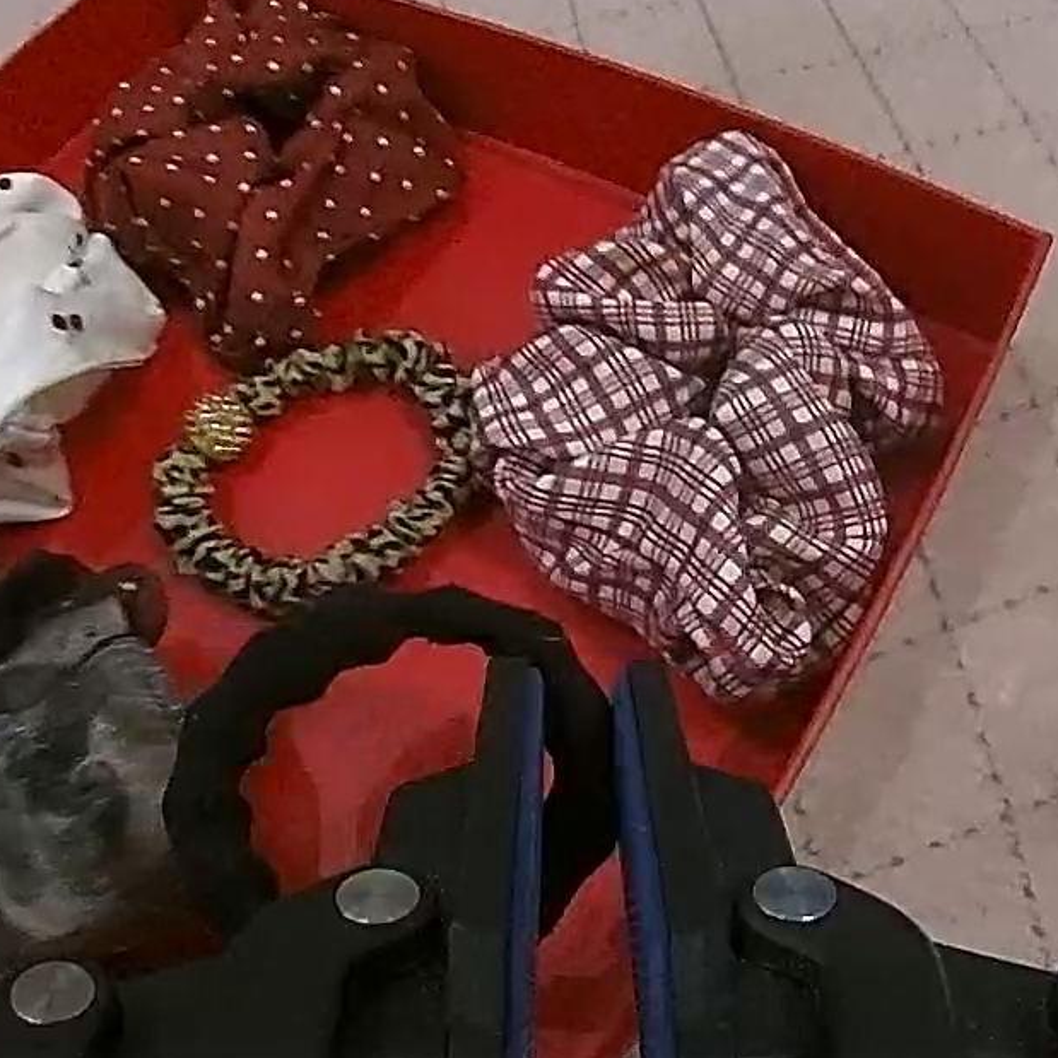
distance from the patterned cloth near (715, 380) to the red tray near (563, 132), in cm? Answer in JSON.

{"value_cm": 8.0}

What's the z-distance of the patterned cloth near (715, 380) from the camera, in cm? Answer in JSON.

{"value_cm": 17.0}

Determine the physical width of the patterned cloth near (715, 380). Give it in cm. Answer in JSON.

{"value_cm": 7.2}

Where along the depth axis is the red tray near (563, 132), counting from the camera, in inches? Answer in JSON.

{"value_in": 8.7}

